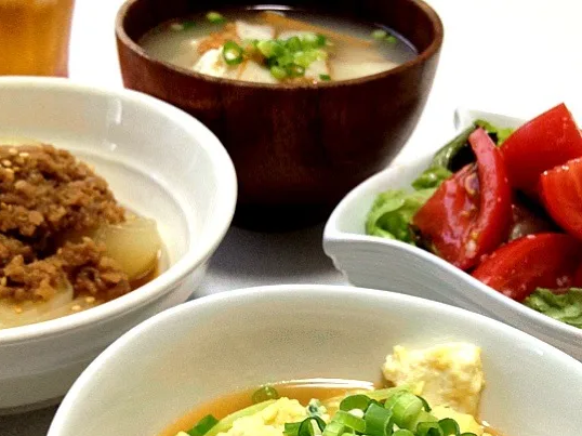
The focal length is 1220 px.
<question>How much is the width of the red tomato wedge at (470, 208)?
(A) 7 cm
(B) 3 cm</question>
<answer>B</answer>
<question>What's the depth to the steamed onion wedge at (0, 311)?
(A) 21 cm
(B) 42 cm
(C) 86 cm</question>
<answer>B</answer>
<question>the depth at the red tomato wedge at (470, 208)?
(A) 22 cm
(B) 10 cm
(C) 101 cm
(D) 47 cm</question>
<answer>D</answer>
